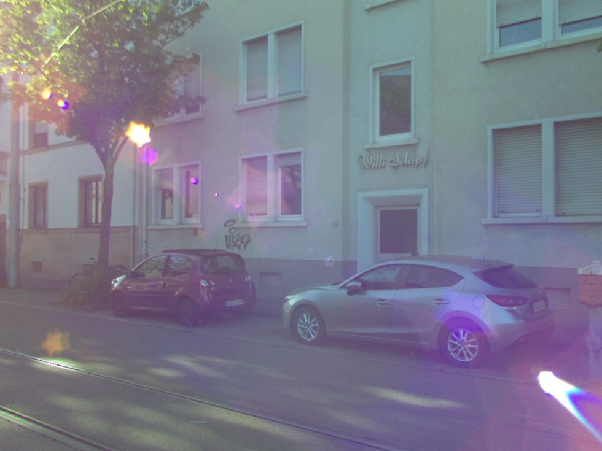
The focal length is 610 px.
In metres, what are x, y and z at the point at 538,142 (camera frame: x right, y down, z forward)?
(4.40, -1.51, 11.55)

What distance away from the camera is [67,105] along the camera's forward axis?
47.5 ft

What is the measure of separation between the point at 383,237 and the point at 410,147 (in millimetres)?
2076

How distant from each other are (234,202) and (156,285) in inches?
175

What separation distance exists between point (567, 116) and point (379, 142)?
4168 mm

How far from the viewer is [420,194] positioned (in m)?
13.1

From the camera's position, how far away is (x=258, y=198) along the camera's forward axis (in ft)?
52.7

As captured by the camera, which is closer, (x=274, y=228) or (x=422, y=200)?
(x=422, y=200)

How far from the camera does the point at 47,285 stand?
21.8 metres

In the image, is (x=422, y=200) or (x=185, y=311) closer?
(x=185, y=311)

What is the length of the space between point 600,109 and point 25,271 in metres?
20.9

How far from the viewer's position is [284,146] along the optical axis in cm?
1527

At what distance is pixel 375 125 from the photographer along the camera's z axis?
1403 cm

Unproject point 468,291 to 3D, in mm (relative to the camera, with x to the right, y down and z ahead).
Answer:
(2228, 851, 8255)

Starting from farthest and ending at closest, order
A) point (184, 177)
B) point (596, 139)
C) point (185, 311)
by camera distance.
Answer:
point (184, 177), point (185, 311), point (596, 139)

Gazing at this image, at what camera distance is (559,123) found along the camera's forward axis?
11.3 meters

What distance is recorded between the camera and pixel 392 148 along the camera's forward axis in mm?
13561

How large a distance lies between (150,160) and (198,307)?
832cm

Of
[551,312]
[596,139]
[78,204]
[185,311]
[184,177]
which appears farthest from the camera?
[78,204]

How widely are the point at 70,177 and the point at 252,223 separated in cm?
904

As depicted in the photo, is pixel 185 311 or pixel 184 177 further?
pixel 184 177

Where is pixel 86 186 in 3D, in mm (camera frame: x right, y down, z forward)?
(-7669, -1340, 21717)

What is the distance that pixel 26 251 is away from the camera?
2376 centimetres
